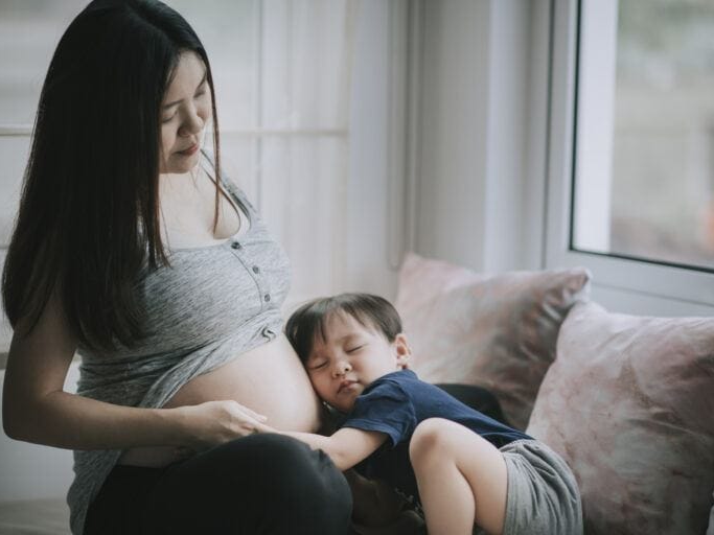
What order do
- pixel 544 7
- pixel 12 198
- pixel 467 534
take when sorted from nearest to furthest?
1. pixel 467 534
2. pixel 12 198
3. pixel 544 7

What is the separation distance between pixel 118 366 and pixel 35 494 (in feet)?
2.61

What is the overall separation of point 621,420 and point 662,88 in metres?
1.52

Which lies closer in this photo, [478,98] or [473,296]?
[473,296]

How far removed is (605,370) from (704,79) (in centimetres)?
108

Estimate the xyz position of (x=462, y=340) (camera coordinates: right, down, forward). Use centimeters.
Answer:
(23, 16, 186)

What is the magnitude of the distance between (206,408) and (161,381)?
12cm

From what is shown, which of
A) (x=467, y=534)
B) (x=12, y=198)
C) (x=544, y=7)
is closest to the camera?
(x=467, y=534)

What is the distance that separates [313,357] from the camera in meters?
1.54

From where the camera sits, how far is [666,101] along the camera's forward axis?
2742mm

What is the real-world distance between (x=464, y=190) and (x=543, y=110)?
30 cm

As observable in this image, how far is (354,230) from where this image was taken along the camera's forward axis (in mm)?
2494

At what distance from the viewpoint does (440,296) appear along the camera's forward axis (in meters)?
2.02

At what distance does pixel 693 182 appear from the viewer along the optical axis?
3.58 meters

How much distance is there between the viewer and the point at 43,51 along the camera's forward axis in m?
1.90

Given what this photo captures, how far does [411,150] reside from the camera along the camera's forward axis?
2524mm

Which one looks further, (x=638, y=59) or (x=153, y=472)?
(x=638, y=59)

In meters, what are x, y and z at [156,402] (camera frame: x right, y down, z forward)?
(-0.31, 0.21, 1.32)

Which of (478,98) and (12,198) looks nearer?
(12,198)

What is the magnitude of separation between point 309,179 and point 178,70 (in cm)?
101

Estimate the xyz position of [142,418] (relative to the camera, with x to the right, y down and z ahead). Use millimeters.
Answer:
(-315, 222, 1237)

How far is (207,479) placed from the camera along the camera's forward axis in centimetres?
118

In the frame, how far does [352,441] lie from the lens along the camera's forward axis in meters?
1.31
